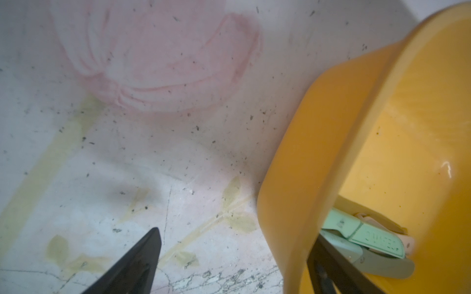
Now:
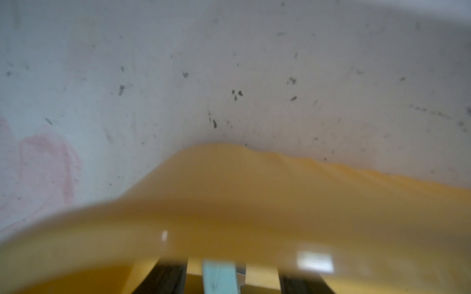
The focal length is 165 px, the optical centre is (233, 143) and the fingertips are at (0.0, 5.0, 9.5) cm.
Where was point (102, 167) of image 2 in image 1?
[274, 60]
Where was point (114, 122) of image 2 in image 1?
[298, 32]
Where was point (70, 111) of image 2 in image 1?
[275, 10]
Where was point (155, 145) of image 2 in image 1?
[314, 59]
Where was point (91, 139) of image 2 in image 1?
[278, 36]
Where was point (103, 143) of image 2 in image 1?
[284, 43]
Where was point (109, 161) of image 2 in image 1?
[281, 58]
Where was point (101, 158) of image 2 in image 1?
[277, 53]
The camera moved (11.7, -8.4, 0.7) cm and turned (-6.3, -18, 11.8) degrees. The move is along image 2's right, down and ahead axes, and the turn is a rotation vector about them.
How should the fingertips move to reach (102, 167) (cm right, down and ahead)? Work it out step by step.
Match in image 1: (274, 60)
Lens distortion: small
With the camera's turn undone = (274, 60) rotated by (6.3, 18, -11.8) degrees = (316, 9)
Parallax in x = 316 − 102 = 214 px
Pixels from centre = 316 − 233 = 83 px
Depth = (focal length × move right − pixels from centre × move ahead) / parallax = (165 × 11.7 − 83 × 0.7) / 214 = (1930.5 − 58.1) / 214 = 1872.4 / 214 = 8.7 cm
Right of the camera = (x − centre x) × depth / focal length = (102 − 233) × 8.7 / 165 = -6.9 cm
Down from the camera = (y − centre y) × depth / focal length = (167 − 143) × 8.7 / 165 = 1.3 cm
From the fingertips = (right, down, depth) − fingertips = (-6.9, 1.3, 8.7) − (0.0, 5.0, 9.5) = (-6.9, -3.7, -0.8) cm
Between the fingers? no
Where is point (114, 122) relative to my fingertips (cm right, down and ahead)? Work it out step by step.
Match in image 1: (298, 32)
Lens distortion: small
With the camera's turn undone = (298, 32) rotated by (6.3, 18, -11.8) degrees = (343, -43)
Parallax in x = 343 − 114 = 229 px
Pixels from centre = 343 − 233 = 110 px
Depth = (focal length × move right − pixels from centre × move ahead) / parallax = (165 × 11.7 − 110 × 0.7) / 229 = (1930.5 − 77) / 229 = 1853.5 / 229 = 8.1 cm
Right of the camera = (x − centre x) × depth / focal length = (114 − 233) × 8.1 / 165 = -5.8 cm
Down from the camera = (y − centre y) × depth / focal length = (122 − 143) × 8.1 / 165 = -1.0 cm
From the fingertips = (right, down, depth) − fingertips = (-5.8, -1.0, 8.1) − (0.0, 5.0, 9.5) = (-5.8, -6.0, -1.4) cm
Between the fingers? no
